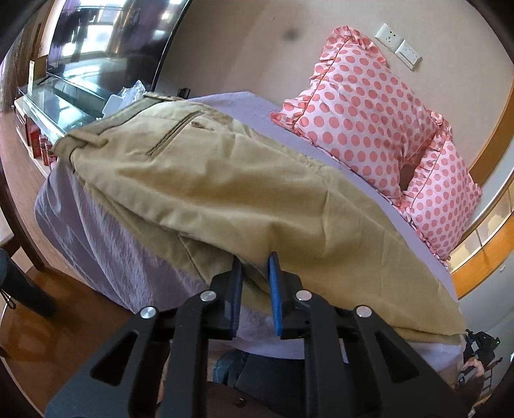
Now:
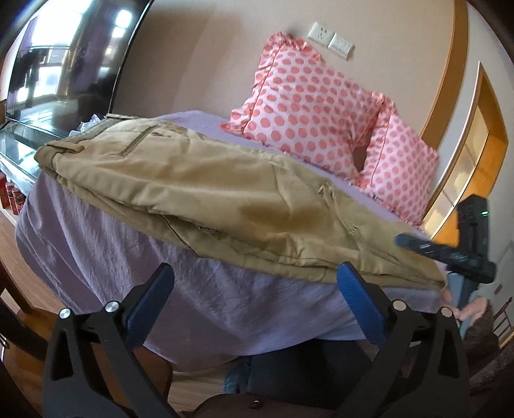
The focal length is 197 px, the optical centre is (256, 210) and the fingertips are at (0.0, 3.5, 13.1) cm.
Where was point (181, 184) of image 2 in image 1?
[216, 201]
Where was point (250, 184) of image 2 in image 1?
[293, 203]
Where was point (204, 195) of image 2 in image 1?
[240, 218]
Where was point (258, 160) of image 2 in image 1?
[307, 172]
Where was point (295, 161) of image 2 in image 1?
[342, 176]
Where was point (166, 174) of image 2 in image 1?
[201, 186]
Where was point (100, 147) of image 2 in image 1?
[128, 140]
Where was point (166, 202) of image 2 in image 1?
[197, 226]
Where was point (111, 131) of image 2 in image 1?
[144, 115]
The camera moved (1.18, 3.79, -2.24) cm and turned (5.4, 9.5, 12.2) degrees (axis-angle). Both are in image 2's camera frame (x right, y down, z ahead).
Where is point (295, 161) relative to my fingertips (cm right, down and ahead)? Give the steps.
Same point in image 1: (342, 176)
Lens distortion: too large to triangulate
Estimated depth ≈ 34.8 cm
Right of the camera ≈ 7.1 cm
Down from the camera ≈ -8.8 cm
From the fingertips = (right, down, depth) - fingertips = (7.1, -8.8, 34.8) - (0.0, 3.5, 13.1) = (7.1, -12.3, 21.7) cm
Between the fingers? no
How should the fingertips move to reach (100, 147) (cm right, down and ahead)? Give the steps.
Same point in image 1: (128, 140)
Lens distortion: too large to triangulate
Estimated depth ≈ 13.3 cm
Right of the camera ≈ -14.4 cm
Down from the camera ≈ -5.8 cm
From the fingertips = (right, down, depth) - fingertips = (-14.4, -5.8, 13.3) - (0.0, 3.5, 13.1) = (-14.4, -9.3, 0.2) cm
Between the fingers? no
